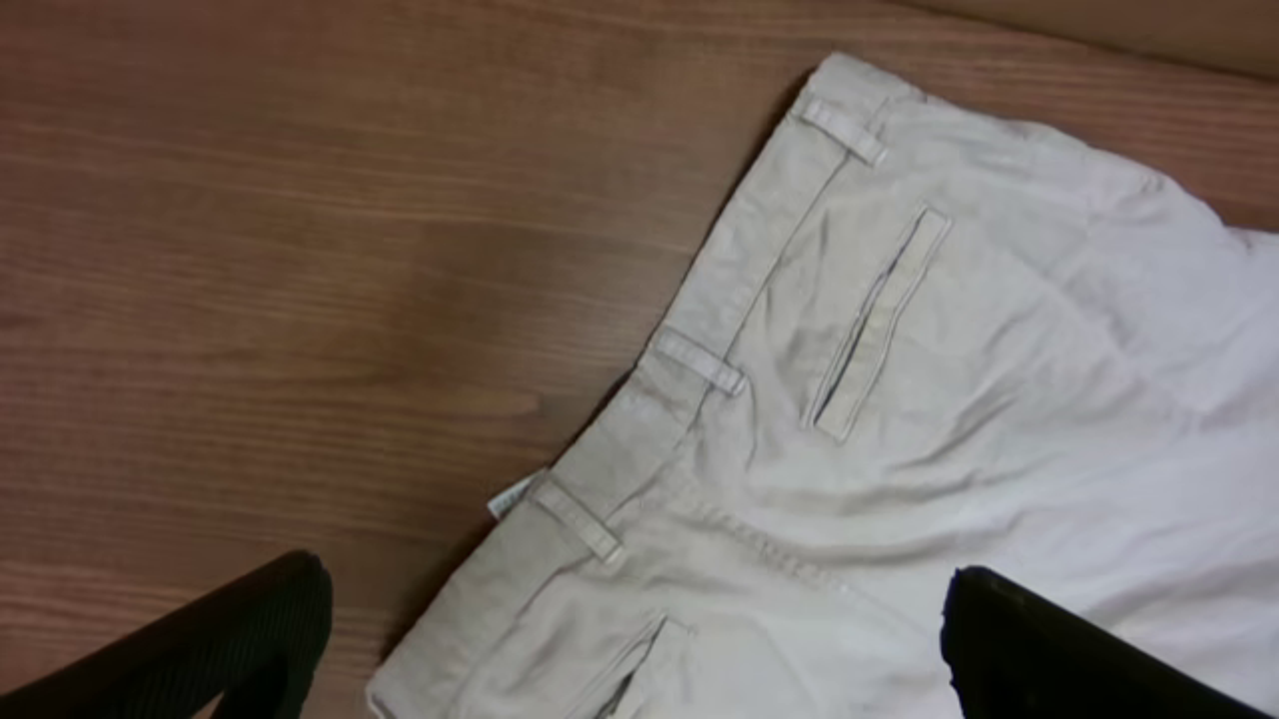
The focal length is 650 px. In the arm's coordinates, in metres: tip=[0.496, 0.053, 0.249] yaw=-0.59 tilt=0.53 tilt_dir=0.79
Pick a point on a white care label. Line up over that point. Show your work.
White care label: pixel (504, 502)
Where the gripper would land: (588, 456)
Offset right in the picture: about -0.043 m
Offset up in the picture: about -0.023 m
Picture right, in the arm's axes = (cos(yaw), sin(yaw)) = (cos(-0.59), sin(-0.59)) = (0.831, -0.556)
Picture up, in the arm's axes = (-sin(yaw), cos(yaw)) = (0.556, 0.831)
Move = offset right * picture right + offset up * picture up = -0.043 * (0.831, -0.556) + (-0.023) * (0.556, 0.831) = (-0.049, 0.005) m
New position = tip + move = (0.496, 0.053) + (-0.049, 0.005) = (0.447, 0.058) m
Distance to move = sqrt((-0.049)^2 + 0.005^2) = 0.049 m
Lined up before the move (within 0.02 m)? 0.049 >= 0.02, so no
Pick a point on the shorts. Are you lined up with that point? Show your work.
Shorts: pixel (952, 382)
Where the gripper would land: (588, 456)
Offset right in the picture: about 0.205 m
Offset up in the picture: about 0.042 m
Picture right, in the arm's axes = (cos(yaw), sin(yaw)) = (cos(-0.59), sin(-0.59)) = (0.831, -0.556)
Picture up, in the arm's axes = (-sin(yaw), cos(yaw)) = (0.556, 0.831)
Move = offset right * picture right + offset up * picture up = 0.205 * (0.831, -0.556) + 0.042 * (0.556, 0.831) = (0.194, -0.079) m
New position = tip + move = (0.496, 0.053) + (0.194, -0.079) = (0.690, -0.026) m
Distance to move = sqrt(0.194^2 + (-0.079)^2) = 0.209 m
Lined up (within 0.02 m)? 0.209 >= 0.02, so no
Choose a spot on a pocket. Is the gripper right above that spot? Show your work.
Pocket: pixel (864, 348)
Where the gripper would land: (588, 456)
Offset right in the picture: about 0.153 m
Offset up in the picture: about 0.060 m
Picture right, in the arm's axes = (cos(yaw), sin(yaw)) = (cos(-0.59), sin(-0.59)) = (0.831, -0.556)
Picture up, in the arm's axes = (-sin(yaw), cos(yaw)) = (0.556, 0.831)
Move = offset right * picture right + offset up * picture up = 0.153 * (0.831, -0.556) + 0.060 * (0.556, 0.831) = (0.161, -0.035) m
New position = tip + move = (0.496, 0.053) + (0.161, -0.035) = (0.657, 0.018) m
Distance to move = sqrt(0.161^2 + (-0.035)^2) = 0.165 m
Lined up (within 0.02 m)? 0.165 >= 0.02, so no
